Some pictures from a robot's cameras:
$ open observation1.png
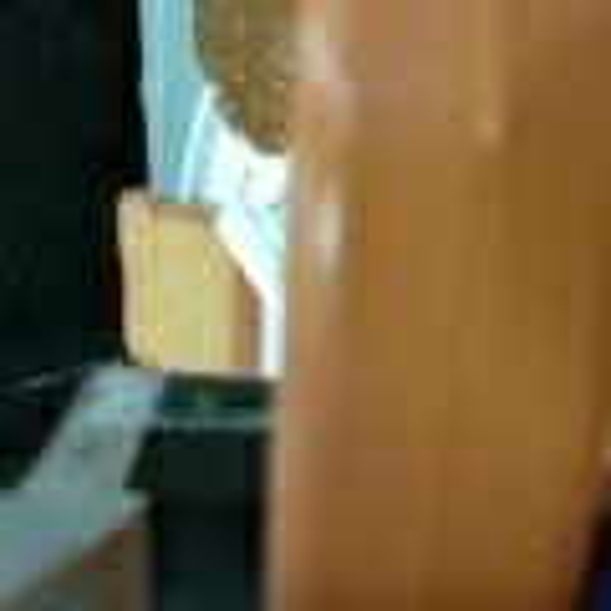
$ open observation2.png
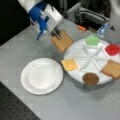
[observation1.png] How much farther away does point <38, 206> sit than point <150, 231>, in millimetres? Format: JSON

{"result_mm": 274}

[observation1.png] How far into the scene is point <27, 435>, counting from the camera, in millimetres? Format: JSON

{"result_mm": 687}

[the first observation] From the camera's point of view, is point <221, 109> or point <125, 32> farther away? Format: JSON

{"result": "point <125, 32>"}

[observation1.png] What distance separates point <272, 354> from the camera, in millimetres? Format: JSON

{"result_mm": 309}

